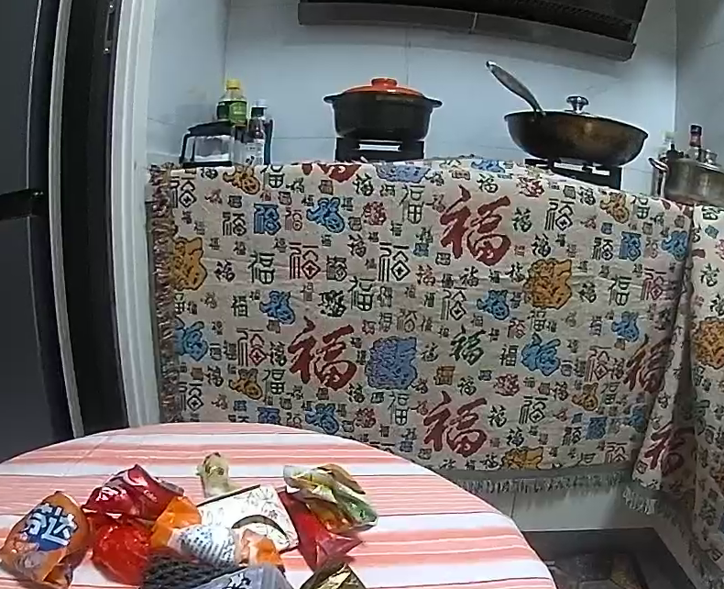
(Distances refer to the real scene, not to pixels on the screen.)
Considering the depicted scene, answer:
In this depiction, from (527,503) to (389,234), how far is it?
0.611 metres

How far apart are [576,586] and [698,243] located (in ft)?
2.456

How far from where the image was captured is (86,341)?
2.934 ft

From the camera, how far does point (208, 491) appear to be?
51.3cm

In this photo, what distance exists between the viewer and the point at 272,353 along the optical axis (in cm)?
95.5

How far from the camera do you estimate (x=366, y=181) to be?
900mm

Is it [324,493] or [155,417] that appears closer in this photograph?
[324,493]

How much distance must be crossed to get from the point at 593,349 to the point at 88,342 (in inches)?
35.17

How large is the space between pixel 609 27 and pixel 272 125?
954mm

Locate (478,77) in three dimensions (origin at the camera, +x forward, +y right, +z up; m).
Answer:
(1.471, 0.306, 0.620)

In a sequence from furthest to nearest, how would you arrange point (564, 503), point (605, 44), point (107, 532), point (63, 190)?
point (605, 44), point (564, 503), point (63, 190), point (107, 532)

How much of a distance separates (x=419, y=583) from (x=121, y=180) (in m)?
0.761

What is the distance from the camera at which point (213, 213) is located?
0.921m

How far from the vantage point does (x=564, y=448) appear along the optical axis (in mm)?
992

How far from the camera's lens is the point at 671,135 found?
1477mm

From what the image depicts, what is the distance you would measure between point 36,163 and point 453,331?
0.785 m

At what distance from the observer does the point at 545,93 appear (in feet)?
4.850

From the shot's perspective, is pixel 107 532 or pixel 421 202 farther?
pixel 421 202

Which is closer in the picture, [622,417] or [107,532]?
[107,532]

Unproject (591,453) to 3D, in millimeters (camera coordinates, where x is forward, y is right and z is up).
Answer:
(995, 448, -295)

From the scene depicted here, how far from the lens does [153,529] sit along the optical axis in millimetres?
386

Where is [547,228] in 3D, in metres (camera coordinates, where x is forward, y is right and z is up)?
(0.911, 0.306, 0.120)

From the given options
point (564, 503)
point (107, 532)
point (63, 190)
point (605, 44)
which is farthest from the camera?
point (605, 44)
